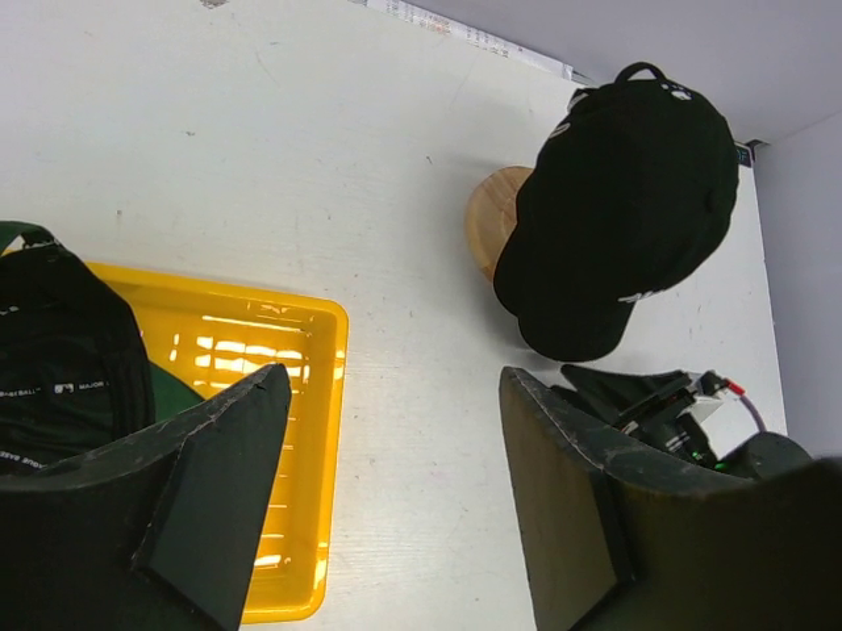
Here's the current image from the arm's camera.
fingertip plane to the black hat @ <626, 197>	24.5 centimeters.
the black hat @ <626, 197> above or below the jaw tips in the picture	Above.
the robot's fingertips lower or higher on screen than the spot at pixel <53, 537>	Higher.
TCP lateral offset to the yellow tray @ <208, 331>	Left by 17.2 centimeters.
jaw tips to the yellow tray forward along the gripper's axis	19.3 centimeters.
